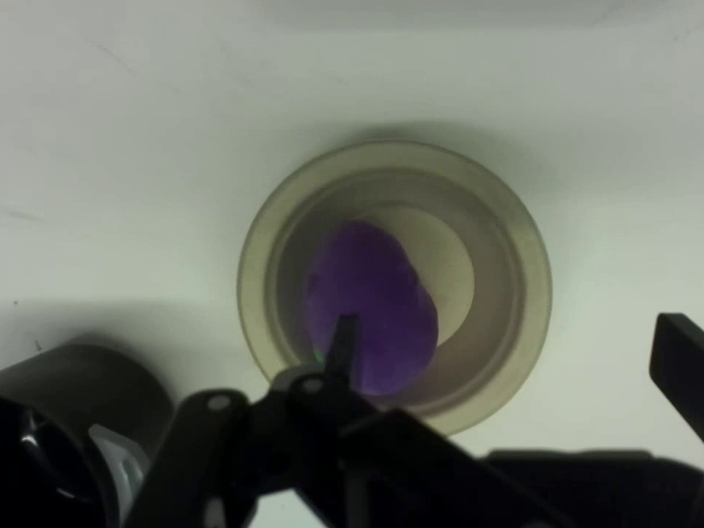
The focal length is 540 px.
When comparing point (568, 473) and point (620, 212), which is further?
point (620, 212)

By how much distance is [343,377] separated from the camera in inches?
4.95

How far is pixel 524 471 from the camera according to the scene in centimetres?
8.9

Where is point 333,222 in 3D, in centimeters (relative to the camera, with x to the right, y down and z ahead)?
(-1.0, -2.3, 29.7)

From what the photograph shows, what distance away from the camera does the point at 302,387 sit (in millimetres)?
115

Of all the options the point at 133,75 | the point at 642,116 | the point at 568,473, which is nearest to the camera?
the point at 568,473

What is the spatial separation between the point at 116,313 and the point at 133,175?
0.08 m

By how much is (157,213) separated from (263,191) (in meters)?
0.06

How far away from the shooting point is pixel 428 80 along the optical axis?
0.28 metres

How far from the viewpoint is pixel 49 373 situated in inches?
10.99

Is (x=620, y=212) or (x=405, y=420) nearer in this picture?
(x=405, y=420)

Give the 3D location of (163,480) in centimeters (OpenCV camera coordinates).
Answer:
(-3.1, 3.5, 9.1)

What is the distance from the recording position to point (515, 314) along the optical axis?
0.29 meters

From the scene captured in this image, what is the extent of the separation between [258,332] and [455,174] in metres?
0.14

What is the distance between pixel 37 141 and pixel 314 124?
6.07 inches

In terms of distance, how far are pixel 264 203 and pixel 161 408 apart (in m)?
0.13

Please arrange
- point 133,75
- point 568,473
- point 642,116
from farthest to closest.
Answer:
point 133,75 → point 642,116 → point 568,473

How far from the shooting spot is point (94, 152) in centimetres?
31.1

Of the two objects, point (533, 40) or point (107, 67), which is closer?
point (533, 40)

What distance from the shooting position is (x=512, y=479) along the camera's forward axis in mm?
85

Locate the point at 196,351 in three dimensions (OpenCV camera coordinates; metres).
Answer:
(-0.091, 0.052, 0.328)

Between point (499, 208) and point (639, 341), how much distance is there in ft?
0.37

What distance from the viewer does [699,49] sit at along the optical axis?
26.2 centimetres
